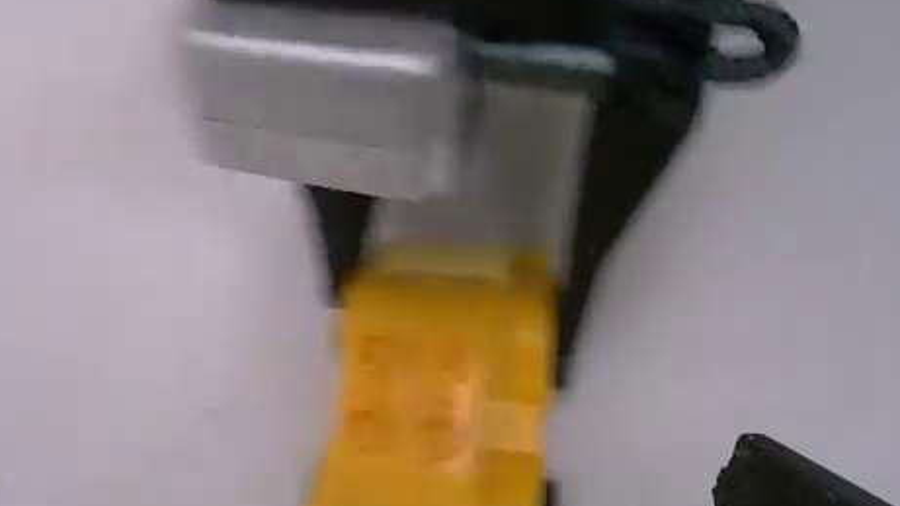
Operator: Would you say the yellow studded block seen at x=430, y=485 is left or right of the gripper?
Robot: Going by the photo, right.
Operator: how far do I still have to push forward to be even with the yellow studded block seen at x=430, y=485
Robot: 0.045 metres ahead.
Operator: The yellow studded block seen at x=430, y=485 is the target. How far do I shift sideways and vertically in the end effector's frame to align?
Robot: You'd move 0.017 metres right and 0.050 metres down.
